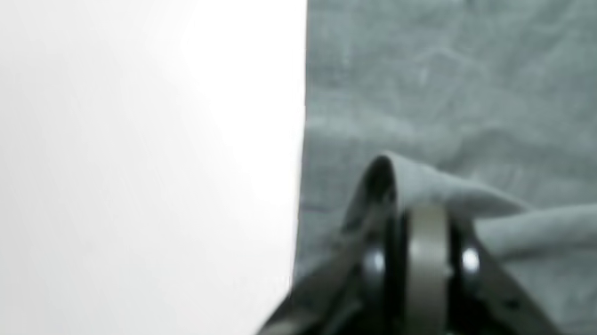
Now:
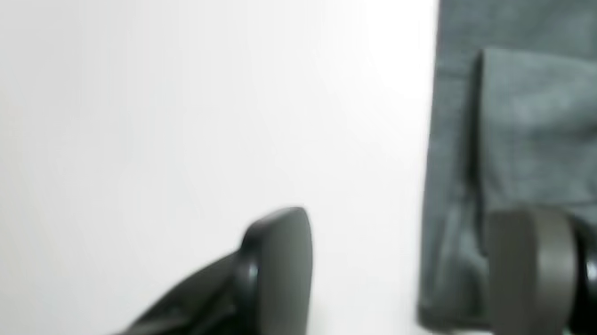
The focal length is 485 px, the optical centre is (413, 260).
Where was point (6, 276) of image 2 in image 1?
out of view
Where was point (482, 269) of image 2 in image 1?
out of view
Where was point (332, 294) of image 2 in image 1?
out of view
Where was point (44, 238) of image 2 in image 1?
out of view
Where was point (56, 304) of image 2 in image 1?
out of view
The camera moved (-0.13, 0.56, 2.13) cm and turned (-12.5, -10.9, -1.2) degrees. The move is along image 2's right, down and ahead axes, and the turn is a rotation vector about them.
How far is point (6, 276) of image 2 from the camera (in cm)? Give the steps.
In image 1: out of view, so can't triangulate
Estimated depth ≈ 19.2 cm
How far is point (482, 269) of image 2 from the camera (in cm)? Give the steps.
In image 1: out of view, so can't triangulate
Estimated depth ≈ 16.4 cm
